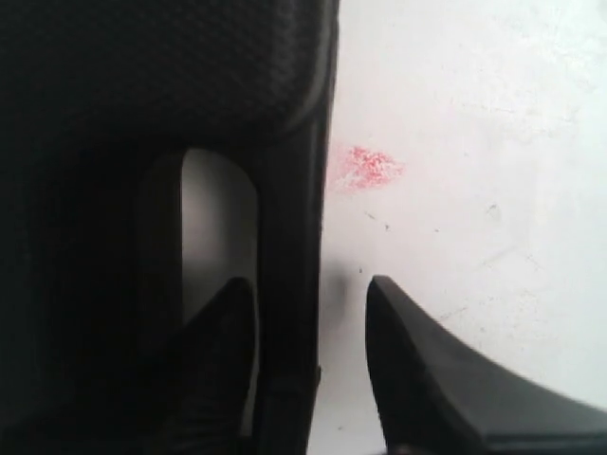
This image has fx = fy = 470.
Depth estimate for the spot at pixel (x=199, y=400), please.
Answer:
6.6 cm
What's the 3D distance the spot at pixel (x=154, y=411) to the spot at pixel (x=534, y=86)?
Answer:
11.9 cm
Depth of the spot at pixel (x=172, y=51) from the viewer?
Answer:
7.5 cm
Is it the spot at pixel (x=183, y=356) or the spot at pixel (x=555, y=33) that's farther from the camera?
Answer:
the spot at pixel (x=555, y=33)
